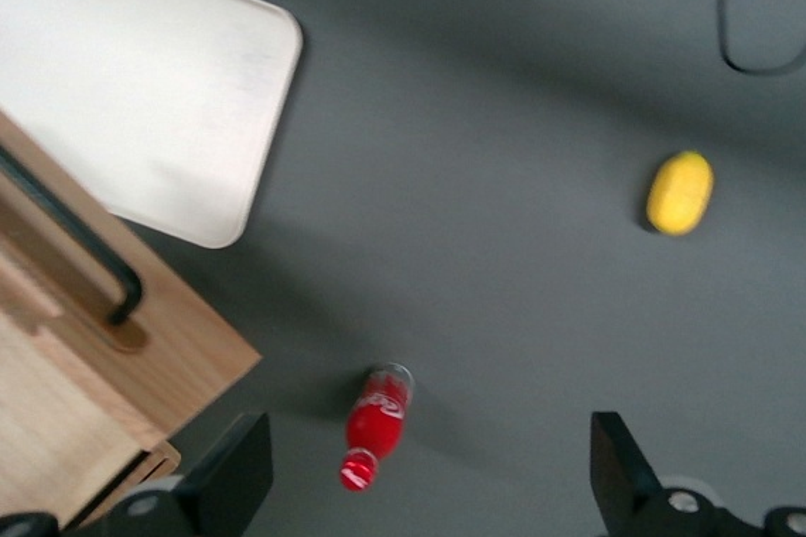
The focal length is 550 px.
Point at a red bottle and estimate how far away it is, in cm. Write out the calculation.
Pixel: (374, 424)
Edges: (348, 419), (401, 437)
Span in pixels = √((401 - 348)² + (437 - 419)²) = 56 px
Real span ≈ 5.3 cm
Depth = focal length × real span / span in pixels = 550 × 5.3 / 56 = 52.1 cm
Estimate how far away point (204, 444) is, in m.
0.64
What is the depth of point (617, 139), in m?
0.59
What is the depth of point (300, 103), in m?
0.58
